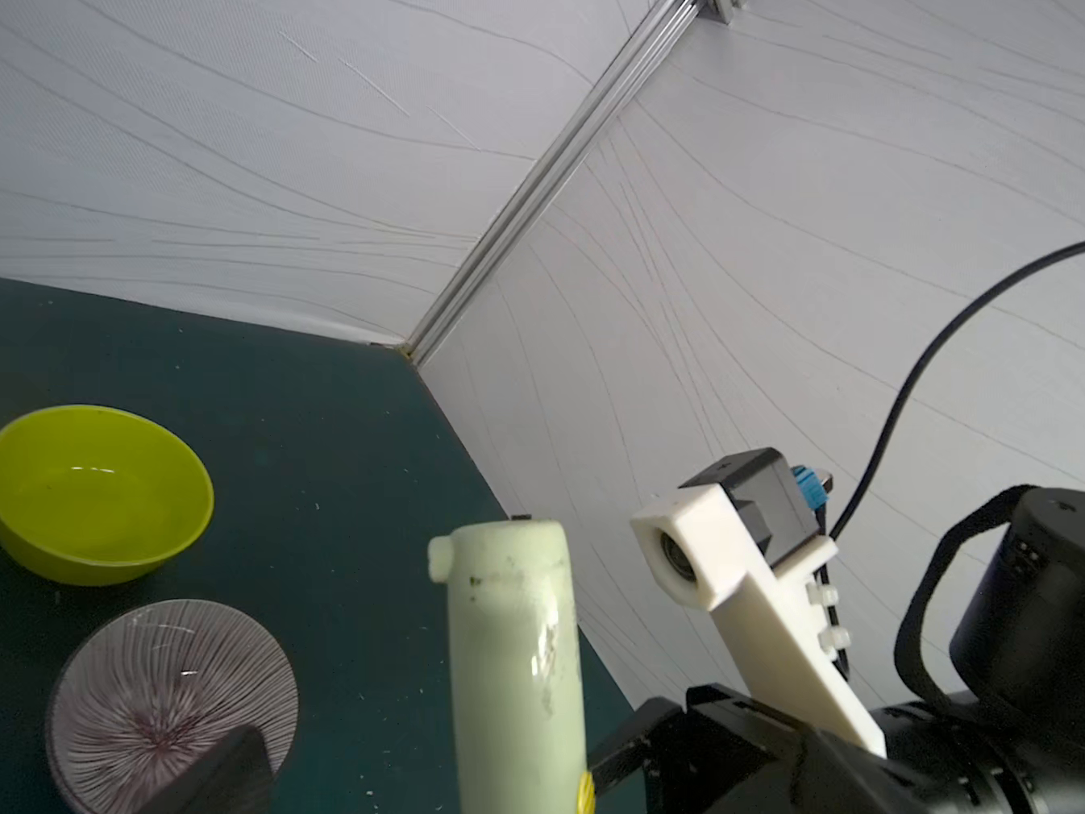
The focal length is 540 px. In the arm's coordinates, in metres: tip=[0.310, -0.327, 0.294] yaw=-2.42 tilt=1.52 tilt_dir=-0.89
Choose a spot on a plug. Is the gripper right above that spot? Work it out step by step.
Plug: at (505, 543)
Where the gripper would land: below the picture
Error right in the picture ≈ -0.007 m
Error up in the picture ≈ 0.051 m
Picture right, in the arm's axes = (cos(yaw), sin(yaw)) = (cos(-2.42), sin(-2.42)) = (-0.751, -0.661)
Picture up, in the arm's axes = (-sin(yaw), cos(yaw)) = (0.661, -0.751)
Move = error right · picture right + error up · picture up = -0.007 · (-0.751, -0.661) + 0.051 · (0.661, -0.751) = (0.039, -0.034) m
Target = tip + move = (0.310, -0.327) + (0.039, -0.034) = (0.349, -0.361) m
Distance to move = √(0.039² + (-0.034)²) = 0.052 m
Lined up (within 0.02 m)? 0.052 ≥ 0.02, so no
